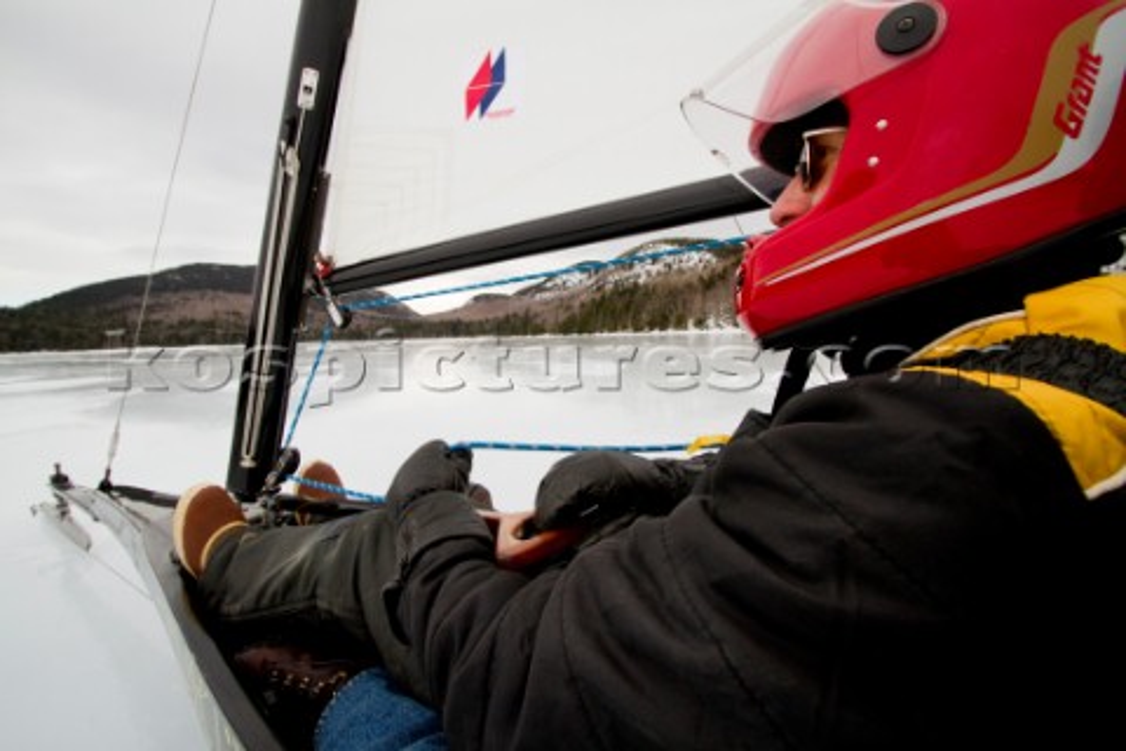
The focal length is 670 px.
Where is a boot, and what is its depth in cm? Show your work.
Location: (202, 524)
Edge pixels: (184, 566), (221, 489)
Size in the image = √((221 − 184)² + (566 − 489)²) = 85 px
Physical size ≈ 14.6 cm
Depth = focal length × physical size / size in the image = 670 × 14.6 / 85 = 115.1 cm
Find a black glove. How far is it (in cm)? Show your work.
Location: (613, 486)
Edge pixels: (536, 501), (714, 461)
Size in the image = √((714 − 536)² + (501 − 461)²) = 182 px
Physical size ≈ 24.1 cm
Depth = focal length × physical size / size in the image = 670 × 24.1 / 182 = 88.7 cm
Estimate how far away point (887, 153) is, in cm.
66.4
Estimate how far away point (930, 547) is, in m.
0.462
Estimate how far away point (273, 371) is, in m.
1.504
